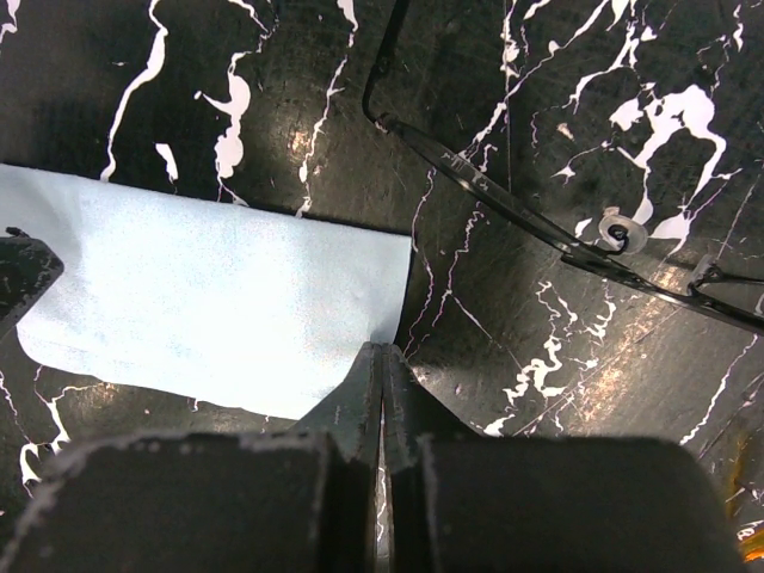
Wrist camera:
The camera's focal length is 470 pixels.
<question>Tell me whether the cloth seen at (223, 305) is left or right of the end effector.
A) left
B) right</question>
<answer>A)</answer>
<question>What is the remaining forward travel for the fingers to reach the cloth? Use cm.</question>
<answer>1.4 centimetres</answer>
